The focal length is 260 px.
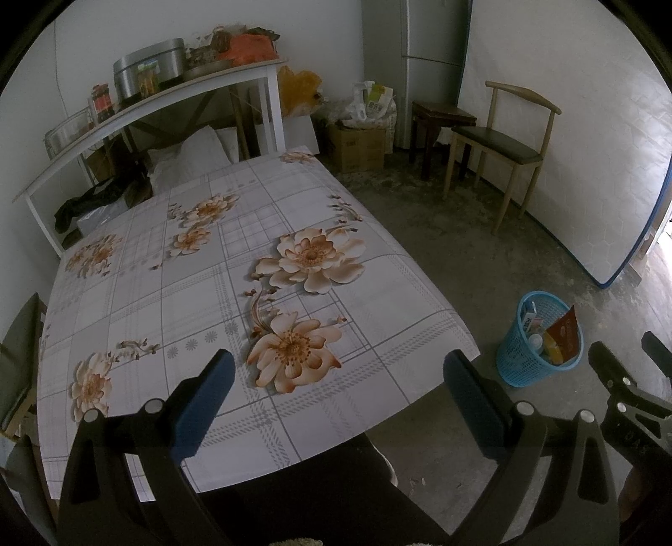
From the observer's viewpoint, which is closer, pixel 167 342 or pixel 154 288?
pixel 167 342

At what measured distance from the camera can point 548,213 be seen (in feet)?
3.336

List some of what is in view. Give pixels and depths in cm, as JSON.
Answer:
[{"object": "bare floral tablecloth", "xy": [202, 294], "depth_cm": 28.2}]

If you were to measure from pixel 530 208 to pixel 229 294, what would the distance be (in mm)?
1555

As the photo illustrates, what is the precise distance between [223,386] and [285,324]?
0.160 m

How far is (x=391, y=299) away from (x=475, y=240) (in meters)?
0.973

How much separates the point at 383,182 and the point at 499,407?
1454 mm

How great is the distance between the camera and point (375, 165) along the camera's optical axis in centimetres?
146.8

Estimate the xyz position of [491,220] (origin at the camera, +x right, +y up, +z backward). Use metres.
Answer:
(0.794, 0.317, -1.128)

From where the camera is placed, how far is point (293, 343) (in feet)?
0.777

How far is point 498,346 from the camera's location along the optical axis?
697 mm

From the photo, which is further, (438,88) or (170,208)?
(438,88)

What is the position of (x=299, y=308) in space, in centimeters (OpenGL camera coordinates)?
(-3.8, -2.6, -26.4)

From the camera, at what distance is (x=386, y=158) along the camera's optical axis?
1583 mm

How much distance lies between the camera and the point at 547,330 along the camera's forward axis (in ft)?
1.914

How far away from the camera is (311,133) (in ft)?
4.850

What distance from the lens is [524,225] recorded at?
1103 mm

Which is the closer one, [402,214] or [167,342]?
[167,342]
